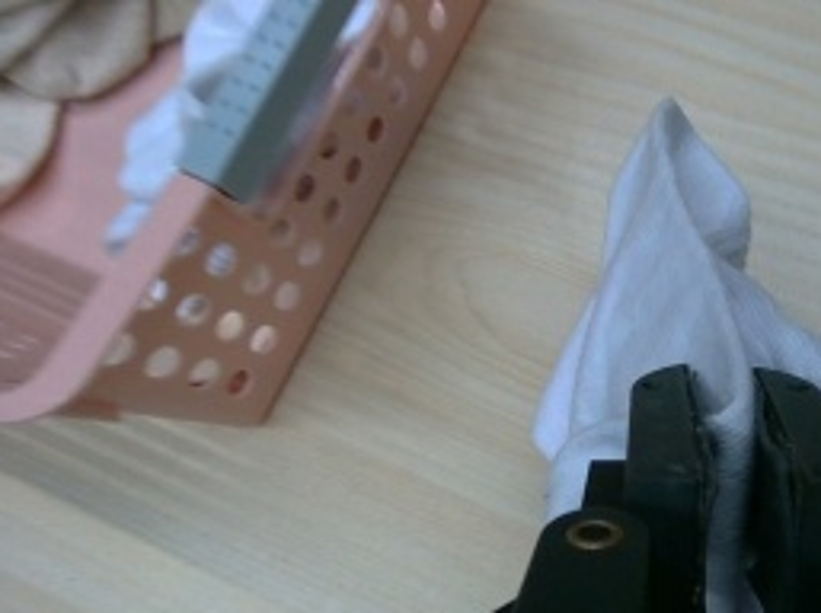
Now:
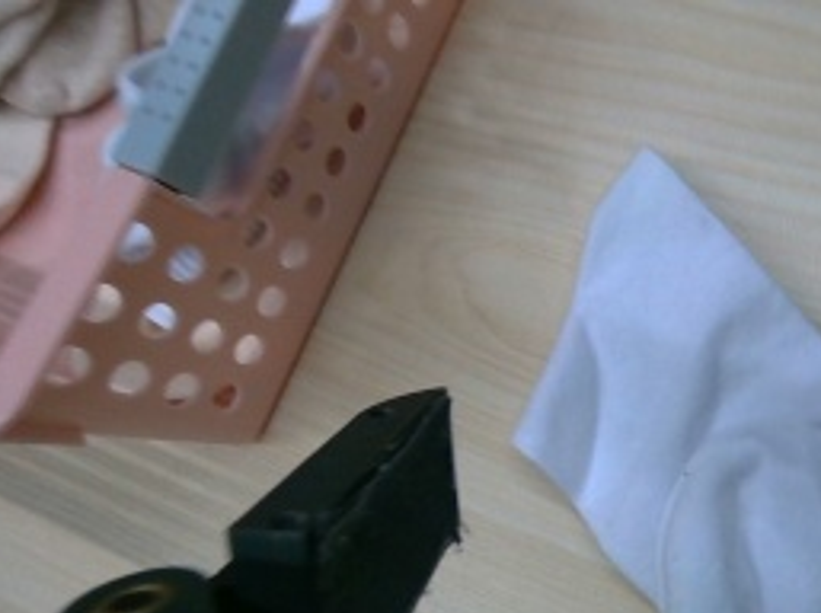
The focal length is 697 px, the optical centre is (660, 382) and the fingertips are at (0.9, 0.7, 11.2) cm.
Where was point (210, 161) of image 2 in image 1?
[258, 173]
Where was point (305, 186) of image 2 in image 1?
[325, 191]
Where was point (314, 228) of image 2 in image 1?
[329, 229]
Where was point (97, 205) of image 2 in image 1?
[157, 207]
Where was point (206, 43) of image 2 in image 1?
[266, 68]
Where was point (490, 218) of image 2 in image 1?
[491, 230]
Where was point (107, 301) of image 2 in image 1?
[156, 292]
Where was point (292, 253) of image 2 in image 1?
[308, 252]
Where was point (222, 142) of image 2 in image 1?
[269, 156]
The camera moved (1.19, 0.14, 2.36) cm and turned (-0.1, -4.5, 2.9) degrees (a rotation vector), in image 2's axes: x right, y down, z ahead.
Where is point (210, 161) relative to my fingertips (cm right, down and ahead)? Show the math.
Same point in image 1: (258, 173)
Lens distortion: small
With the camera's turn undone = (258, 173) rotated by (0.1, 4.5, -2.9) degrees = (318, 199)
Parallax in x = 318 - 210 = 108 px
Pixels from centre = 318 - 660 = -342 px
Depth = (focal length * move right - pixels from centre * move ahead) / parallax = (697 * 1.19 - (-342) * 2.36) / 108 = (829.43 - (-807.12)) / 108 = 1636.55 / 108 = 15.2 cm
Right of the camera = (x - centre x) * depth / focal length = (210 - 660) * 15.2 / 697 = -9.8 cm
Down from the camera = (y - centre y) * depth / focal length = (161 - 382) * 15.2 / 697 = -4.8 cm
Offset = (right, down, depth) - fingertips = (-9.8, -4.8, 15.2) - (0.9, 0.7, 11.2) = (-10.7, -5.5, 4.0) cm
If I closed now, would that point be between the fingertips? no
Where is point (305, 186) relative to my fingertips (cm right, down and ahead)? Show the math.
Same point in image 1: (325, 191)
Lens distortion: small
With the camera's turn undone = (325, 191) rotated by (0.1, 4.5, -2.9) degrees = (381, 211)
Parallax in x = 381 - 305 = 76 px
Pixels from centre = 381 - 660 = -279 px
Depth = (focal length * move right - pixels from centre * move ahead) / parallax = (697 * 1.19 - (-279) * 2.36) / 76 = (829.43 - (-658.44)) / 76 = 1487.87 / 76 = 19.6 cm
Right of the camera = (x - centre x) * depth / focal length = (305 - 660) * 19.6 / 697 = -10.0 cm
Down from the camera = (y - centre y) * depth / focal length = (186 - 382) * 19.6 / 697 = -5.5 cm
Offset = (right, down, depth) - fingertips = (-10.0, -5.5, 19.6) - (0.9, 0.7, 11.2) = (-10.9, -6.2, 8.4) cm
If I closed now, would that point be between the fingertips? no
